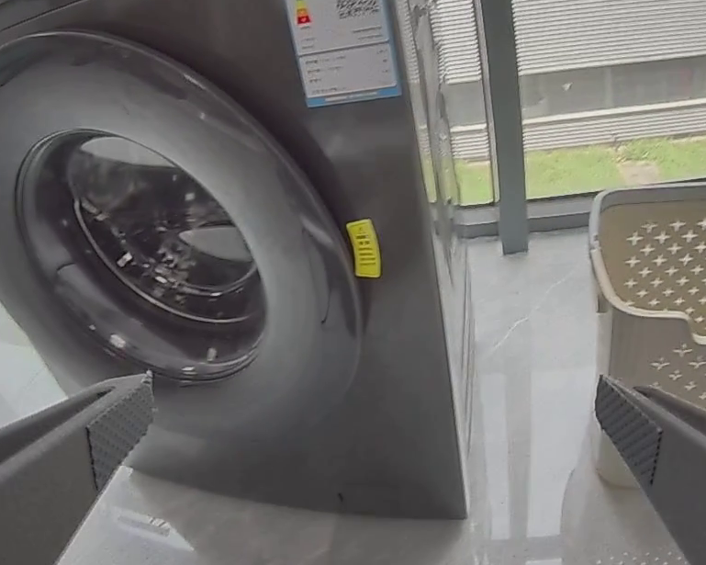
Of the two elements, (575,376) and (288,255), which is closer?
(288,255)

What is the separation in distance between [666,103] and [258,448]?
42.82 inches

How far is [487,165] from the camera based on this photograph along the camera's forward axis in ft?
3.52

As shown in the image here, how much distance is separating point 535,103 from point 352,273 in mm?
812

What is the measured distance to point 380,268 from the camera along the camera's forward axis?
389 millimetres

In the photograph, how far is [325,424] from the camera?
0.55m

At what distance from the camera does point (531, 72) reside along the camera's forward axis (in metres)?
0.93

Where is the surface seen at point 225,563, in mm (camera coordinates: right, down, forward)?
(-180, 417, 665)

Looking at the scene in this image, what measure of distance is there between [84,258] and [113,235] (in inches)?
2.10

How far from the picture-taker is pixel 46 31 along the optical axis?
0.31 meters

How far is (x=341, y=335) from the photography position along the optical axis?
1.480 feet

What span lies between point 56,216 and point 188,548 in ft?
1.71

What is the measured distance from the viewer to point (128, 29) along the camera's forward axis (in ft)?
0.99

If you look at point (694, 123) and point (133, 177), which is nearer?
point (133, 177)

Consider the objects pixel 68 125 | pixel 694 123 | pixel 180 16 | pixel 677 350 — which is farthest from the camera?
pixel 694 123

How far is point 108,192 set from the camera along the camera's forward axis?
0.48m

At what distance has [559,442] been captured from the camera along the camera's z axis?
2.334 ft

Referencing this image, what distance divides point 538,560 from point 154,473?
0.60 metres

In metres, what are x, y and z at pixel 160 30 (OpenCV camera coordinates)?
(-0.143, -0.175, 0.297)

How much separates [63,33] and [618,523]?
0.83 m

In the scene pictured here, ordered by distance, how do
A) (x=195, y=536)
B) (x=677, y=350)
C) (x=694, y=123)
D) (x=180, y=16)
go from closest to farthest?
(x=180, y=16), (x=677, y=350), (x=195, y=536), (x=694, y=123)

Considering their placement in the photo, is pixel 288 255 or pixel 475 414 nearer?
pixel 288 255

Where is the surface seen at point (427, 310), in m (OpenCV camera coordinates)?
(0.062, 0.025, 0.407)
